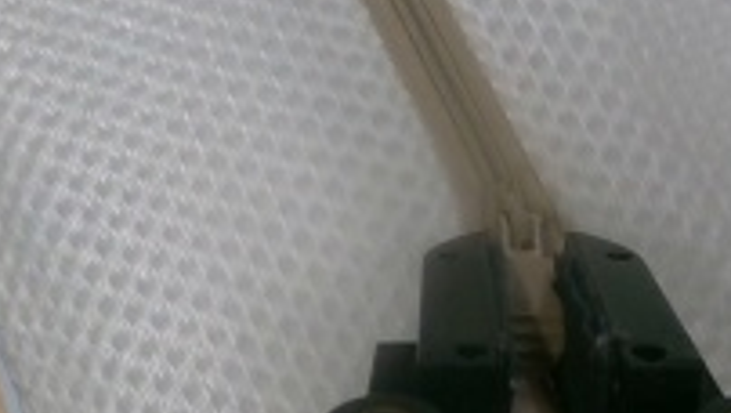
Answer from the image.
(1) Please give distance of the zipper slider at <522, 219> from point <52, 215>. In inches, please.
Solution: 2.5
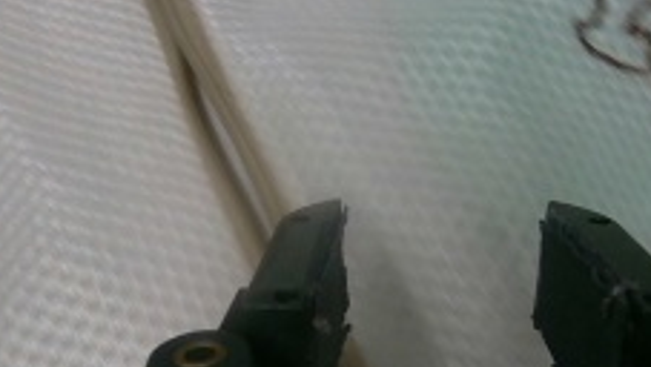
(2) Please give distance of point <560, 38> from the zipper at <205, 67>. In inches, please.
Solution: 3.5
